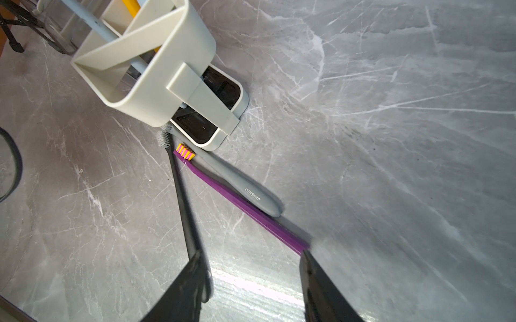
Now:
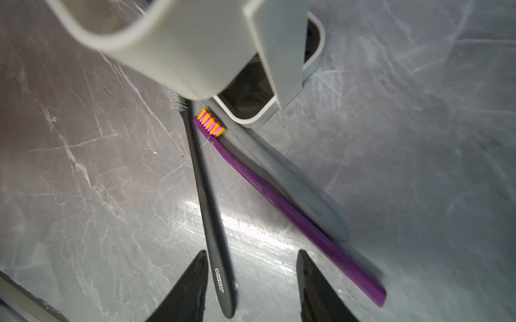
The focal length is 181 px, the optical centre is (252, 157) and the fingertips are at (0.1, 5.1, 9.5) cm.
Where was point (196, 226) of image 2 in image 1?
[179, 229]
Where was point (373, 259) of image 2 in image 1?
[302, 226]
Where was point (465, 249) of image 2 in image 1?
[357, 205]
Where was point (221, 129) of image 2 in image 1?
[192, 154]
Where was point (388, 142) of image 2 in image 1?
[295, 143]
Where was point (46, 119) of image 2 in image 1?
[75, 171]
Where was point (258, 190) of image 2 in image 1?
[219, 192]
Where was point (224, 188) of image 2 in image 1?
[197, 196]
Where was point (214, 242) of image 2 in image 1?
[190, 237]
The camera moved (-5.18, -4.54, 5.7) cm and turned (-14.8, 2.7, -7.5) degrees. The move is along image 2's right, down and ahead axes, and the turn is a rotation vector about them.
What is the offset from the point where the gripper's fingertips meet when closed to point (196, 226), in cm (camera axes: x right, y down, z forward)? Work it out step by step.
In image 1: (179, 229)
Lens distortion: small
Corrected for the turn = (179, 229) rotated by (14.8, -2.7, 7.5) degrees = (168, 170)
Parallax in y = 170 - 226 = -56 px
Pixels from centre = 170 - 157 = 13 px
Depth = (focal length · move down - pixels from centre · move ahead) / parallax = (181 · (-4.54) - 13 · 5.7) / (-56) = (-821.74 - 74.1) / (-56) = -895.84 / (-56) = 16.0 cm
Right of the camera ≈ -4.9 cm
Down from the camera ≈ 5.7 cm
Offset = (right, down, depth) - fingertips = (-4.9, 5.7, 16.0) - (0.1, 5.1, 9.5) = (-5.0, 0.6, 6.5) cm
Between the fingers? no
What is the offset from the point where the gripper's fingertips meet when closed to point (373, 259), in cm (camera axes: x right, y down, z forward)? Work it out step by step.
In image 1: (302, 226)
Lens distortion: small
Corrected for the turn = (302, 226) rotated by (14.8, -2.7, 7.5) degrees = (284, 181)
Parallax in x = 284 - 373 = -89 px
Pixels from centre = 284 - 252 = 32 px
Depth = (focal length · move right - pixels from centre · move ahead) / parallax = (181 · (-5.18) - 32 · 5.7) / (-89) = (-937.58 - 182.4) / (-89) = -1119.98 / (-89) = 12.6 cm
Right of the camera ≈ 8.5 cm
Down from the camera ≈ 6.6 cm
Offset = (right, down, depth) - fingertips = (8.5, 6.6, 12.6) - (0.1, 5.1, 9.5) = (8.4, 1.5, 3.1) cm
Between the fingers? no
